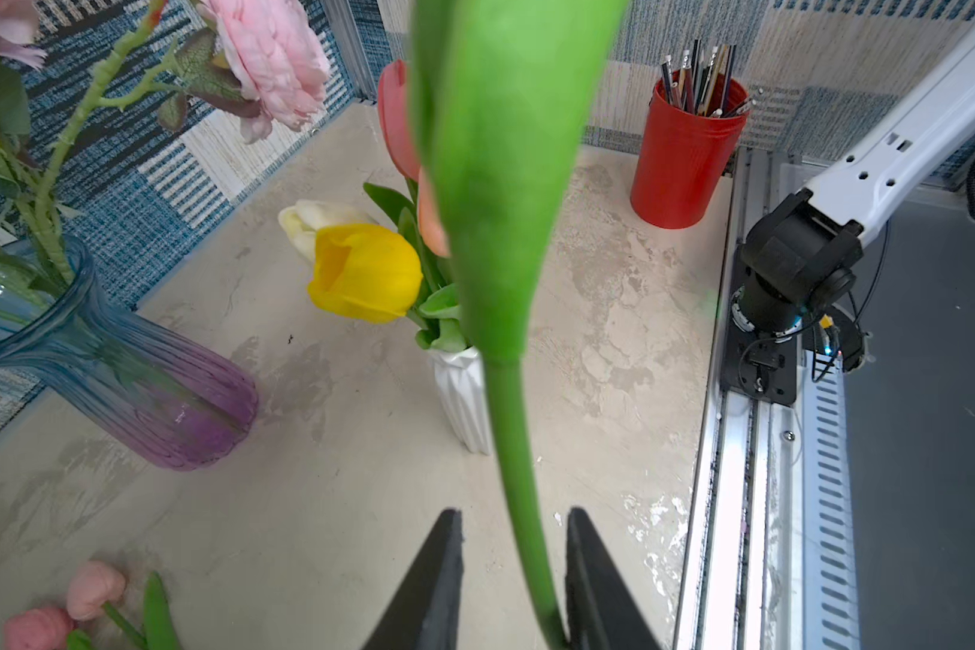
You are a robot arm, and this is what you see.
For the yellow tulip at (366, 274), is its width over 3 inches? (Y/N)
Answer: N
